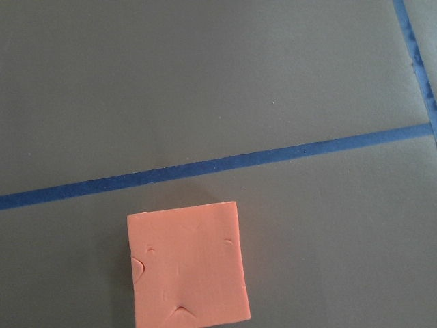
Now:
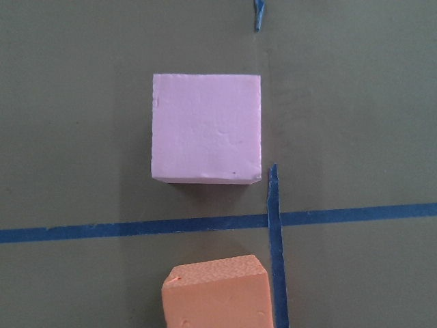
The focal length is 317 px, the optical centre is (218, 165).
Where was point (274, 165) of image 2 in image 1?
out of view
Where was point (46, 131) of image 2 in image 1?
out of view
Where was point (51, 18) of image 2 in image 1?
out of view
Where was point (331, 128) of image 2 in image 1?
out of view
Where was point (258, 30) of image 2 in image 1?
out of view
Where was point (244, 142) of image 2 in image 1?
out of view
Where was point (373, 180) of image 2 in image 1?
[16, 165]
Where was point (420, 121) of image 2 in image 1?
[69, 98]
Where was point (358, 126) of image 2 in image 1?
[0, 111]
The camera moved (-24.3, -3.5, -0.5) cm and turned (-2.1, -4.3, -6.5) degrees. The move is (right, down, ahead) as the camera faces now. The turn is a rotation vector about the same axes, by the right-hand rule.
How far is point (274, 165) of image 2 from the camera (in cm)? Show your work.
Same point in image 1: out of view, so can't triangulate
Estimated depth: about 24.0 cm
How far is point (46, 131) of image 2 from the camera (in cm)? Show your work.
Same point in image 1: out of view, so can't triangulate
Estimated depth: about 23.9 cm
